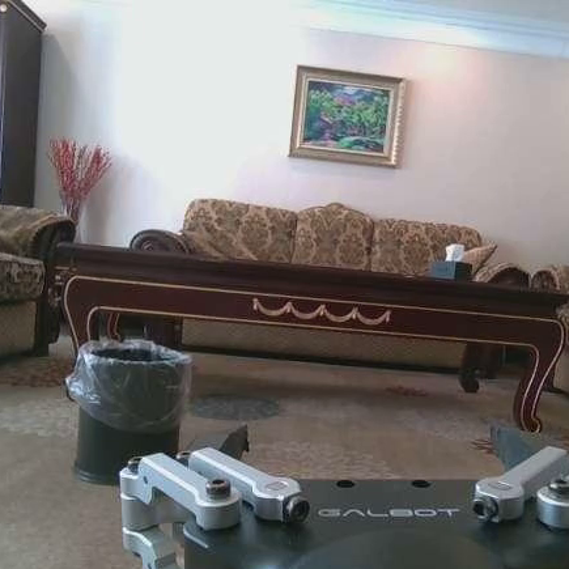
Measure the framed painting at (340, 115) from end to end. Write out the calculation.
True span ≈ 77.2 cm
Edges: (295, 111), (400, 122)
Apparent span = √((400 − 295)² + (122 − 111)²) = 106 px
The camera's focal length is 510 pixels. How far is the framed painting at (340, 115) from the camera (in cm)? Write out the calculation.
Depth = focal length × true span ÷ apparent span = 510 × 77.2 ÷ 106 = 371.4 cm
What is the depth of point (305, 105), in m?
3.706
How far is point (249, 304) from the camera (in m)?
1.676
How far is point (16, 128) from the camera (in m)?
3.352
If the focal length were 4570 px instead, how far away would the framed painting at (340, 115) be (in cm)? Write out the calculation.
Depth = focal length × true span ÷ apparent span = 4570 × 77.2 ÷ 106 = 3328.3 cm
